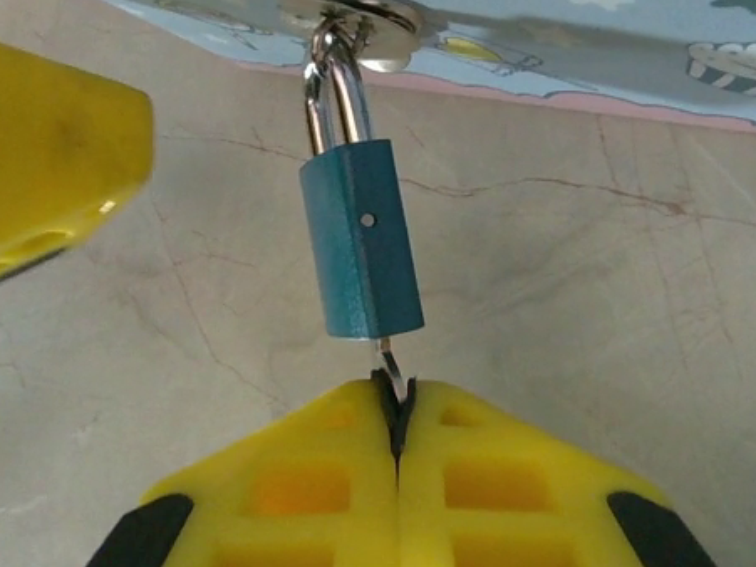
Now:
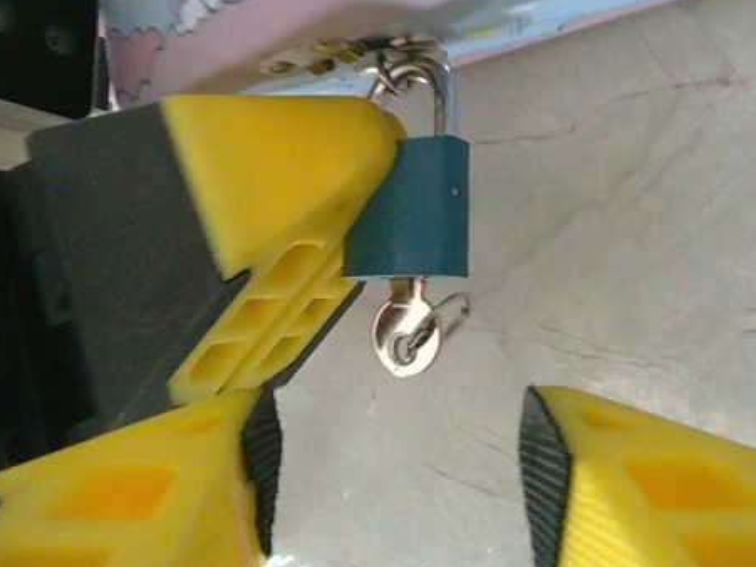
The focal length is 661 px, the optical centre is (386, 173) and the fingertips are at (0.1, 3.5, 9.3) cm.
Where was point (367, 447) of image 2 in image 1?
[62, 473]
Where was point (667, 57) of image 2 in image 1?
[619, 155]
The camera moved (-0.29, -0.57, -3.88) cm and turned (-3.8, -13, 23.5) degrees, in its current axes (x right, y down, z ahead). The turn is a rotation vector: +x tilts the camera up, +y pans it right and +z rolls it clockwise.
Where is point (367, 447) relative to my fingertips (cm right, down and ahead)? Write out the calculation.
Match in image 1: (62, 473)
Lens distortion: too large to triangulate
Depth ≈ 23.4 cm
Right of the camera = (x − centre x) × depth ÷ focal length = (367 − 386) × 23.4 ÷ 661 = -0.7 cm
Down from the camera = (y − centre y) × depth ÷ focal length = (447 − 173) × 23.4 ÷ 661 = 9.7 cm
From the fingertips = (right, down, depth) − fingertips = (-0.7, 9.7, 23.4) − (0.1, 3.5, 9.3) = (-0.8, 6.2, 14.1) cm
Would closing now pinch that exact spot? no
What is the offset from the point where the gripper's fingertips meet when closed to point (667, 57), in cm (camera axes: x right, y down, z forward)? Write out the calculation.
Match in image 1: (619, 155)
Lens distortion: small
Without the rotation = (619, 155) rotated by (3.8, 13, -23.5) degrees = (764, -28)
Parallax in x = 764 − 667 = 97 px
Pixels from centre = 764 − 386 = 378 px
Depth = (focal length × move right − pixels from centre × move ahead) ÷ parallax = (661 × (-0.29) − 378 × (-3.88)) ÷ 97 = (-191.69 − (-1466.64)) ÷ 97 = 1274.95 ÷ 97 = 13.1 cm
Right of the camera = (x − centre x) × depth ÷ focal length = (667 − 386) × 13.1 ÷ 661 = 5.6 cm
Down from the camera = (y − centre y) × depth ÷ focal length = (57 − 173) × 13.1 ÷ 661 = -2.3 cm
From the fingertips = (right, down, depth) − fingertips = (5.6, -2.3, 13.1) − (0.1, 3.5, 9.3) = (5.5, -5.8, 3.8) cm
Would closing now pinch that exact spot? no
